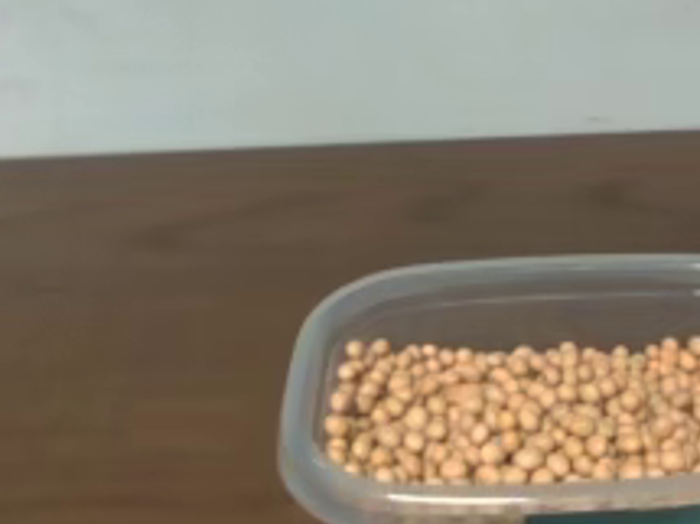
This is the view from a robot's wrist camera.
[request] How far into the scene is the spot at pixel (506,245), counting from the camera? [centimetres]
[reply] Approximately 50.5 cm
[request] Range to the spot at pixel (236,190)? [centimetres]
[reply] Approximately 58.6 cm
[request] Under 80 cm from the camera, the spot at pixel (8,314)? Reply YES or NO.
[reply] YES
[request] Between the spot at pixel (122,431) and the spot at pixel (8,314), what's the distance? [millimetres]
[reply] Approximately 113 mm
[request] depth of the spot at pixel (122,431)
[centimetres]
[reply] Approximately 40.9 cm
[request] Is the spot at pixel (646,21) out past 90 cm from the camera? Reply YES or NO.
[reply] NO
